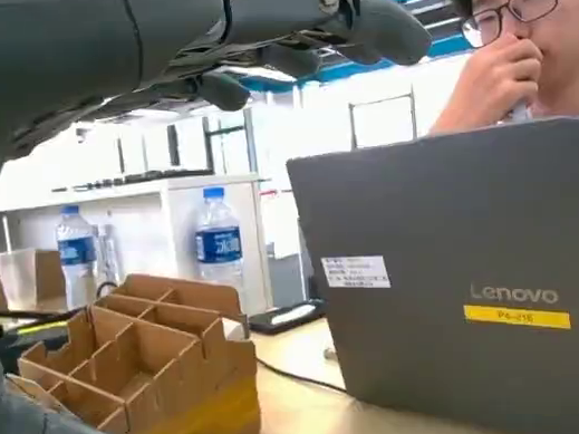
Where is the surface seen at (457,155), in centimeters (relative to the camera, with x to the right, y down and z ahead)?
(11.4, -4.1, 31.8)

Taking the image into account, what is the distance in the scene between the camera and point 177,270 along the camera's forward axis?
0.716 meters

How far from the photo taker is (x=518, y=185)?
0.988 ft

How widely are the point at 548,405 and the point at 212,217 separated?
1.629 feet

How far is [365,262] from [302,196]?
78 mm

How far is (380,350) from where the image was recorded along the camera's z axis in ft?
1.384

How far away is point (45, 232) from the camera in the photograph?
124.6 cm

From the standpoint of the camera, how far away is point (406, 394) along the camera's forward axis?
426mm

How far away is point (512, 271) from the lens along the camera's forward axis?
322 mm

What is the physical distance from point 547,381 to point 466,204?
0.470 feet

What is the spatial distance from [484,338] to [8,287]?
1.030 metres

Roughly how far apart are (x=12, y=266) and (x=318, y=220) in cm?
89.2

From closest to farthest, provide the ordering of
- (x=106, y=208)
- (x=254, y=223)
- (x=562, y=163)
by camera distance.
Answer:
1. (x=562, y=163)
2. (x=254, y=223)
3. (x=106, y=208)

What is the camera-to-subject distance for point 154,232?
39.48 inches

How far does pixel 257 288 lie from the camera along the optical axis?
83.5 cm

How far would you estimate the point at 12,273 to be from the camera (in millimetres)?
1046

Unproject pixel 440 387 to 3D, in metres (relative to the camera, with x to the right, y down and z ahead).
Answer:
(0.128, 0.145, 0.399)

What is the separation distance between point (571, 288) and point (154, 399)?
30.6 centimetres

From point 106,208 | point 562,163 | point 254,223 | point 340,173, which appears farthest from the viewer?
point 106,208

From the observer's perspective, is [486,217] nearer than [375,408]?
Yes

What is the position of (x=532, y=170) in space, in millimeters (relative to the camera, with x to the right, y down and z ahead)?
(152, -29, 292)

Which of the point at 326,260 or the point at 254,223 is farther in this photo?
the point at 254,223

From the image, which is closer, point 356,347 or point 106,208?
point 356,347
